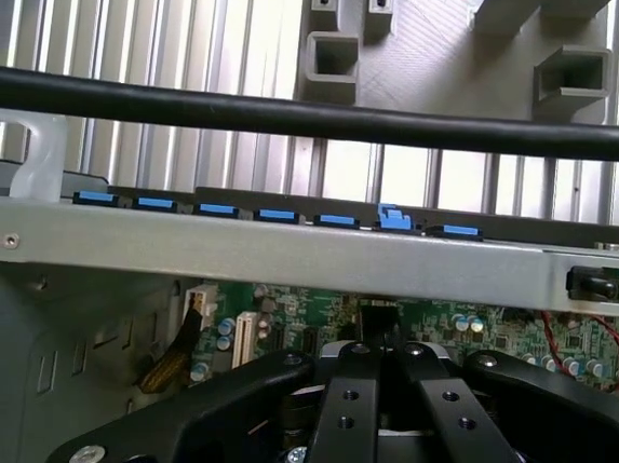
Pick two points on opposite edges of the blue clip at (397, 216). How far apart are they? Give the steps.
Physical size ≈ 1.1 cm
Edges: (379, 216), (409, 216)
Size in the image = 409 - 379 = 30 px
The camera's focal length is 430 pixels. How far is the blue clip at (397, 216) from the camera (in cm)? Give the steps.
Distance = focal length × physical size / size in the image = 430 × 1.1 / 30 = 15.8 cm
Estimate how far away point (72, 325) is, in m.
0.160
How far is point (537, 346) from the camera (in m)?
0.264
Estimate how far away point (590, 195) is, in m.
0.290
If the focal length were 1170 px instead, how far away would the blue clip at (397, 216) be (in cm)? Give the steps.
Distance = focal length × physical size / size in the image = 1170 × 1.1 / 30 = 42.9 cm
